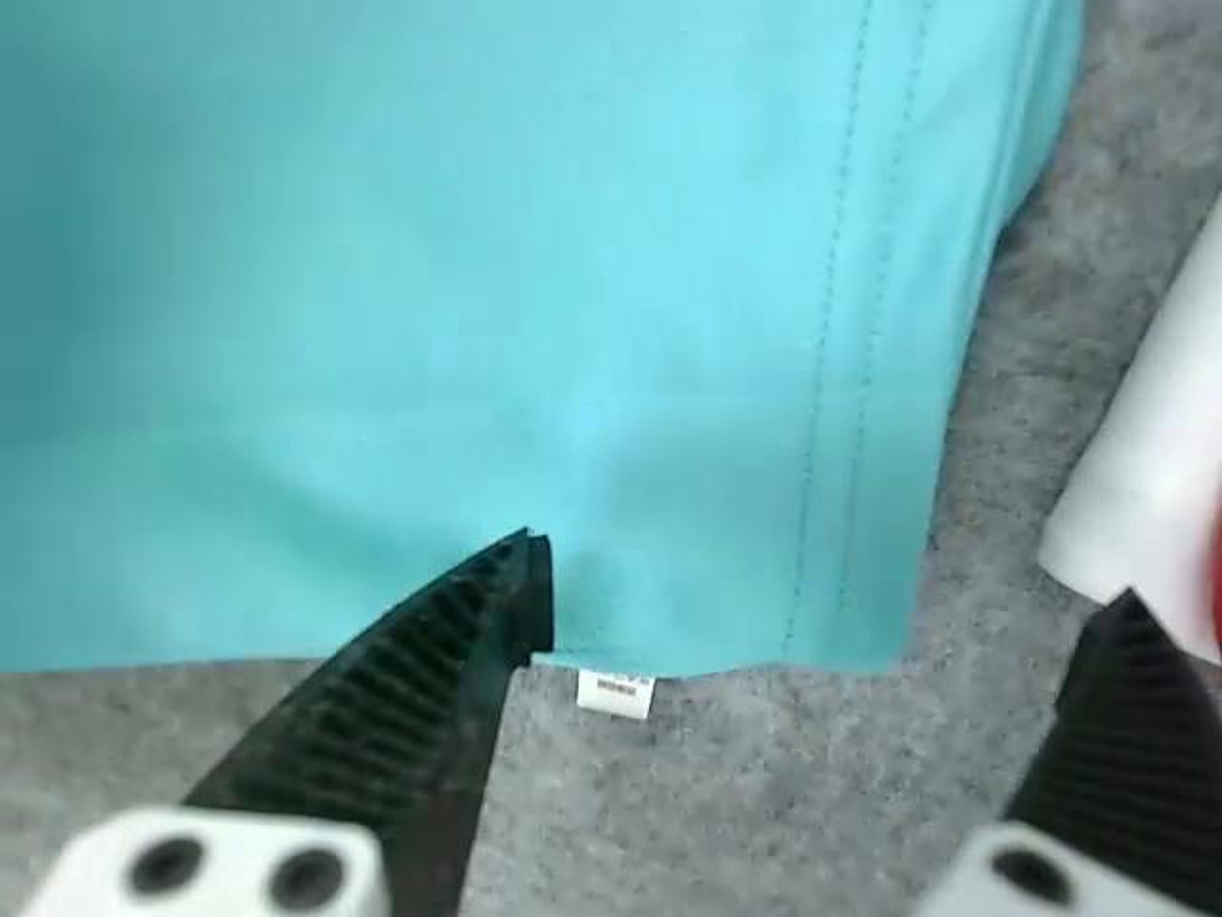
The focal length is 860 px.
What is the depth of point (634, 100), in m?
0.13
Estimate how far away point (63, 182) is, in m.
0.14
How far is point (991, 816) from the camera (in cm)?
17.7
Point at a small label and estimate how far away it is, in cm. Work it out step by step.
Position in the image: (615, 692)
Opposite edges: (577, 690), (651, 700)
Apparent size = √((651 − 577)² + (700 − 690)²) = 75 px
Real size ≈ 1.4 cm
Depth = focal length × real size / apparent size = 860 × 1.4 / 75 = 16.1 cm
